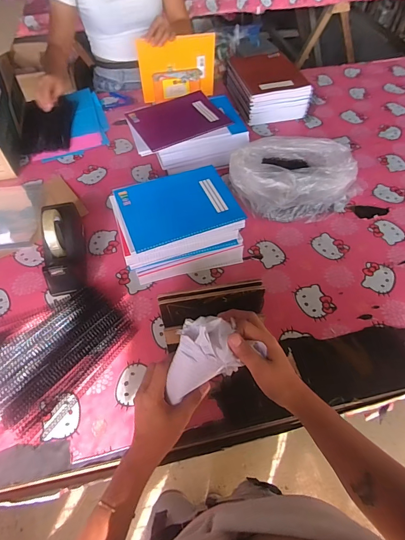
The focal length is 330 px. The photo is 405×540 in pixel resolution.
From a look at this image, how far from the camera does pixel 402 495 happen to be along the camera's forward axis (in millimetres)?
408

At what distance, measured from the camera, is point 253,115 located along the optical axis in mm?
1123

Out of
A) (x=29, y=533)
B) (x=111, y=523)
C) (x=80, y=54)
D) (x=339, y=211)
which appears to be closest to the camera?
(x=111, y=523)

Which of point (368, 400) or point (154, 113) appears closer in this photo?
point (368, 400)

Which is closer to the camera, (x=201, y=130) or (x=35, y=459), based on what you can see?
(x=35, y=459)

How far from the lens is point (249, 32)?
7.680 feet

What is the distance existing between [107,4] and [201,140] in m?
0.67

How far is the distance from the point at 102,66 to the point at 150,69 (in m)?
0.28

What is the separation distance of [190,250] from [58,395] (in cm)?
39.2

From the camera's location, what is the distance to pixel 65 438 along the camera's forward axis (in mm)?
595

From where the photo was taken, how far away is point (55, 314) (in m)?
0.71

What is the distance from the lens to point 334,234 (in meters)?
0.87

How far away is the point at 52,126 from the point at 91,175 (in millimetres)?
260

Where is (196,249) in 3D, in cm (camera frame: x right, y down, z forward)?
(-1.4, -4.5, 74.8)

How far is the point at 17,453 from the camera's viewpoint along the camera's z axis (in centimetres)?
58.1

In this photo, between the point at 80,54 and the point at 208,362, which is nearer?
the point at 208,362

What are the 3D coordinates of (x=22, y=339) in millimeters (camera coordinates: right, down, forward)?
(-364, 141, 676)

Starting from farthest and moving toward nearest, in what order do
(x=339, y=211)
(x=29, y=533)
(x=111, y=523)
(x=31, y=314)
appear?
(x=29, y=533) → (x=339, y=211) → (x=31, y=314) → (x=111, y=523)

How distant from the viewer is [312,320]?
72.9cm

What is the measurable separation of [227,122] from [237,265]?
0.42 m

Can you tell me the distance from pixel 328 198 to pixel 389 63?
1.01 metres

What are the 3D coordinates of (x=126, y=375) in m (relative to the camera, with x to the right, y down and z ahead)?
(-0.150, 0.209, 0.659)

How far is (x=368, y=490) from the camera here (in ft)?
1.35
